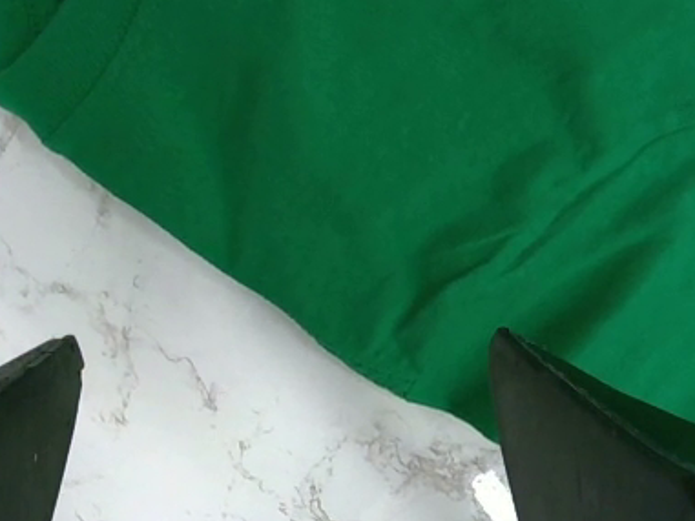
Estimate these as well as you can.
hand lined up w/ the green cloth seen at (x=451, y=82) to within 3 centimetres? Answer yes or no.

No

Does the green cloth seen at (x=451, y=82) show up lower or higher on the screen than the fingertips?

Higher

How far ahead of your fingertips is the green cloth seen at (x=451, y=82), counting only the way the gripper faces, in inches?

3.2 inches

